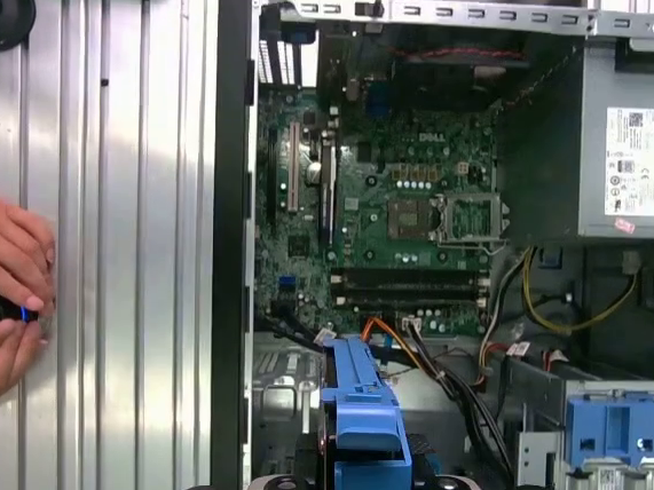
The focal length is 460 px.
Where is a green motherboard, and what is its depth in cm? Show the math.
Position in the image: (415, 211)
Edges: (373, 314), (380, 118)
Apparent size = sqrt((380 - 373)^2 + (314 - 118)^2) = 196 px
True size ≈ 19.9 cm
Depth = focal length * true size / apparent size = 460 * 19.9 / 196 = 46.7 cm
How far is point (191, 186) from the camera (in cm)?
47.0
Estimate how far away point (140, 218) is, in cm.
47.2
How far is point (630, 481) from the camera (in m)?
0.329
